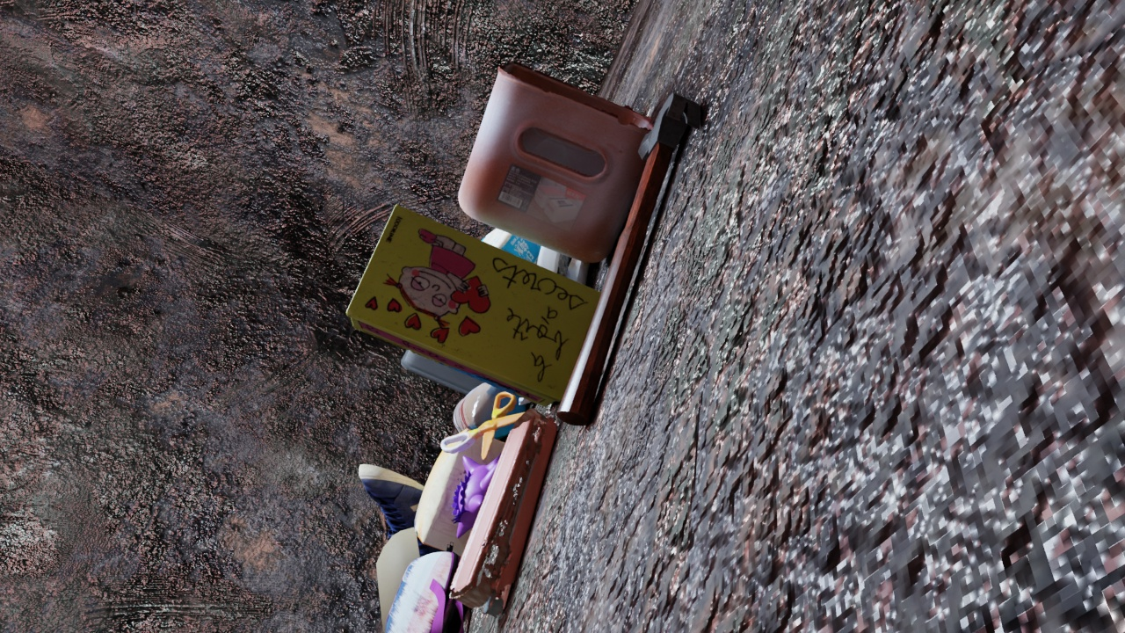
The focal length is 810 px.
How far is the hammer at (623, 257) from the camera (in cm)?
65.2
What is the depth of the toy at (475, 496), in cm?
88.8
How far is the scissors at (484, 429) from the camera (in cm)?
93.2
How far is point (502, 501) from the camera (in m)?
0.651
